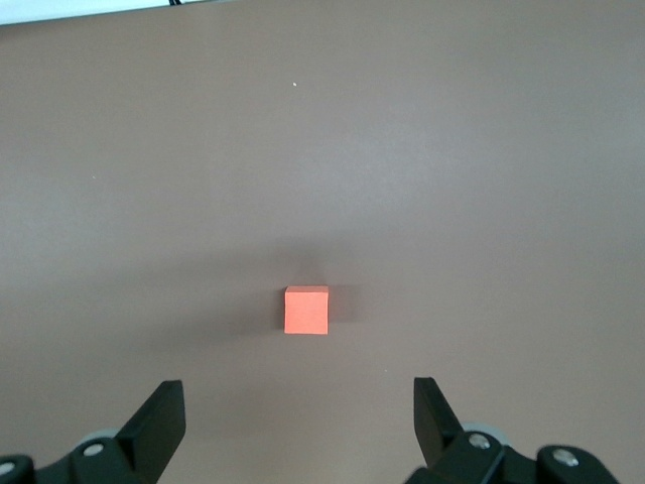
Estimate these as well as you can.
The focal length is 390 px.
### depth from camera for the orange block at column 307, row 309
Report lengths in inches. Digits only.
21.9

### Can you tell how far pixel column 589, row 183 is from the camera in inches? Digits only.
23.7

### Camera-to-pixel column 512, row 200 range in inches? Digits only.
23.8

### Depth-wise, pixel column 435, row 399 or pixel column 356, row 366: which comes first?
pixel column 435, row 399

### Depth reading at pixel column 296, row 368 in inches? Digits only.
24.8

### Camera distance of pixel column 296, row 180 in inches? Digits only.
23.6

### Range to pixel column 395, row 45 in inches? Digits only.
22.9

